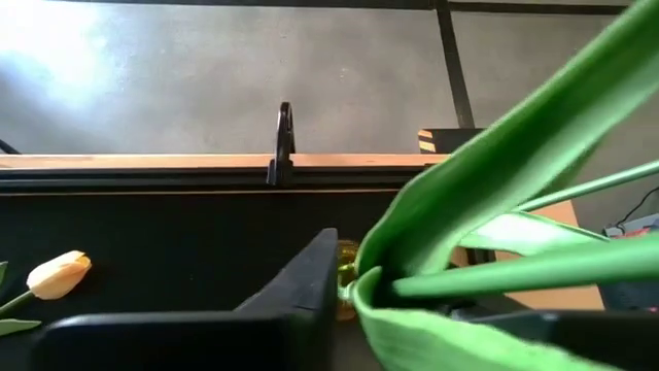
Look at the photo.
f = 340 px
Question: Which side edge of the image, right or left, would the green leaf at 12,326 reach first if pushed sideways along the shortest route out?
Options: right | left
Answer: left

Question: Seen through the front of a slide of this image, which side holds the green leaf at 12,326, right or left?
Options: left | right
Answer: left

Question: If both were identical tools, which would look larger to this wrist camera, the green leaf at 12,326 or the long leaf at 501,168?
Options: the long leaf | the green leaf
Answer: the long leaf

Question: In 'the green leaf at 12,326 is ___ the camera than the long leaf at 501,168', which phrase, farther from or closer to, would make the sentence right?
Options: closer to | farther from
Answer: farther from

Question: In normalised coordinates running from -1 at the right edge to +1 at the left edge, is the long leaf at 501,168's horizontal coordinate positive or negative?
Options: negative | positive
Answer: negative

